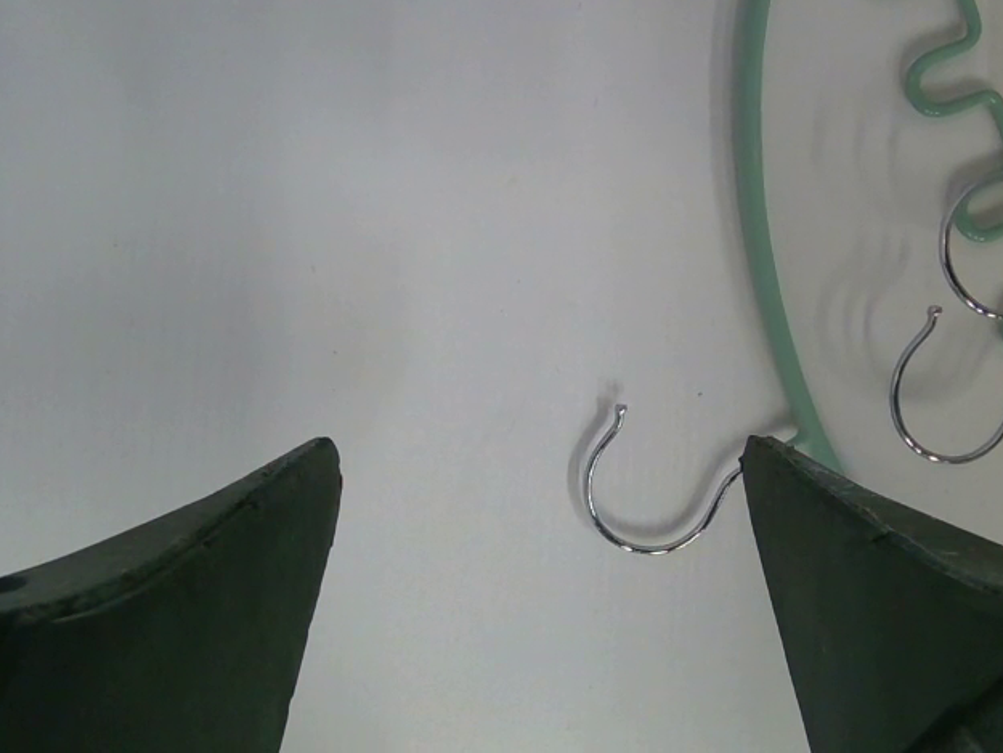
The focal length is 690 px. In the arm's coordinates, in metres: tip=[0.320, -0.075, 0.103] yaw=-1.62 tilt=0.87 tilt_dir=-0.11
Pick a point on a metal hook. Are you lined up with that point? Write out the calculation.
Metal hook: at (684, 540)
Where the gripper would land if it went straight down: (525, 418)
Offset right in the picture ≈ 0.057 m
Offset up in the picture ≈ -0.045 m
Picture right, in the arm's axes = (cos(yaw), sin(yaw)) = (cos(-1.62), sin(-1.62)) = (-0.049, -0.999)
Picture up, in the arm's axes = (-sin(yaw), cos(yaw)) = (0.999, -0.049)
Move = offset right × picture right + offset up × picture up = 0.057 × (-0.049, -0.999) + (-0.045) × (0.999, -0.049) = (-0.048, -0.055) m
New position = tip + move = (0.320, -0.075) + (-0.048, -0.055) = (0.272, -0.130) m
Length of the move = √((-0.048)² + (-0.055)²) = 0.073 m
Lined up (within 0.02 m)? 0.073 ≥ 0.02, so no
